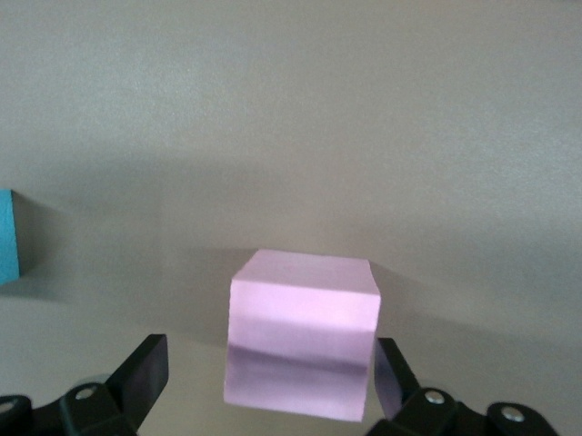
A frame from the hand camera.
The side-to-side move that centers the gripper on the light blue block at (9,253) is 16.6 cm to the left.
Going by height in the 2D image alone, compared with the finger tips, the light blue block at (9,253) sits higher.
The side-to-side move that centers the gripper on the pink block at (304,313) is 1.5 cm to the right.
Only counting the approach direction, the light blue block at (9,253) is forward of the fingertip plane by 5.5 cm.
